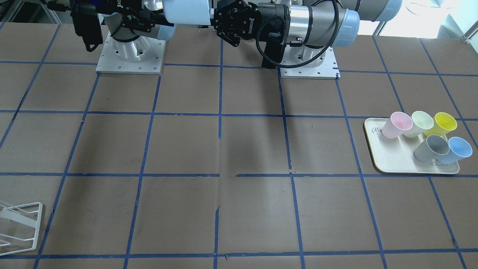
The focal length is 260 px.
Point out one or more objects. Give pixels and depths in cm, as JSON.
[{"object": "pale green plastic cup", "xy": [422, 120], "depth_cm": 93.2}, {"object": "white wire cup rack", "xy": [19, 225], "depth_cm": 73.3}, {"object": "cream plastic tray", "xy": [397, 155], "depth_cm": 91.4}, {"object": "pink plastic cup", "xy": [398, 122], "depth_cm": 93.6}, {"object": "yellow plastic cup", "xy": [443, 123], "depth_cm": 93.1}, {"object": "grey plastic cup", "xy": [434, 147], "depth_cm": 88.8}]
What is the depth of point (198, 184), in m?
0.833
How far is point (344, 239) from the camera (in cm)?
76.7
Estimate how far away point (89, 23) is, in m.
0.422
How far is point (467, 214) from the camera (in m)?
0.827
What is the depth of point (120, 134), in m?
0.907
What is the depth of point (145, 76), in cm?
104.4
